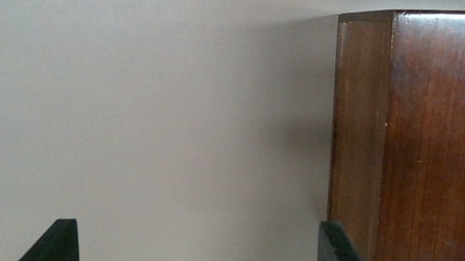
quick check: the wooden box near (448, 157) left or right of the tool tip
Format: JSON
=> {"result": "right"}
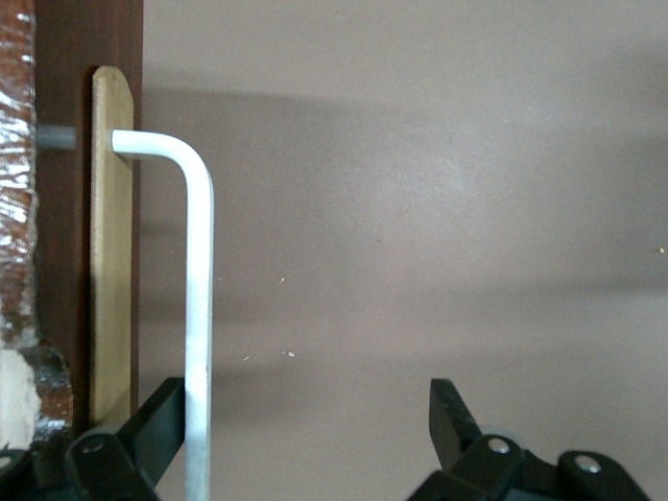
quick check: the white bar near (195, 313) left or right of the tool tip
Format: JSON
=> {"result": "left"}
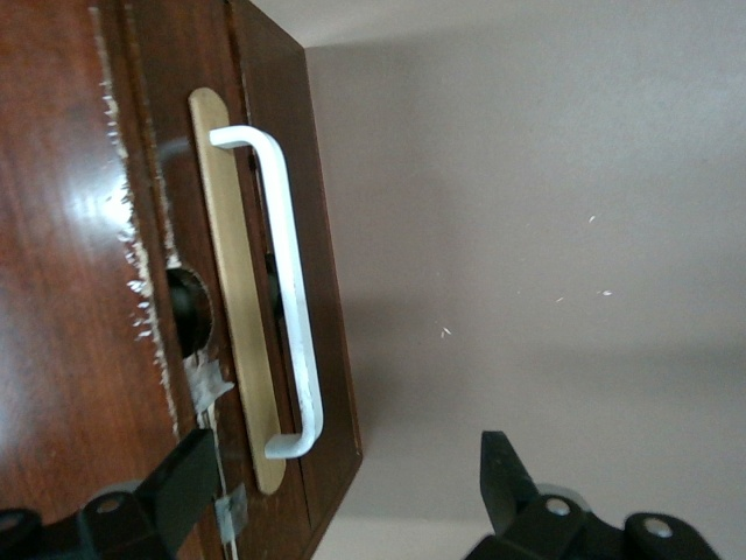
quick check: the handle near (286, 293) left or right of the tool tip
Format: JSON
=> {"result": "left"}
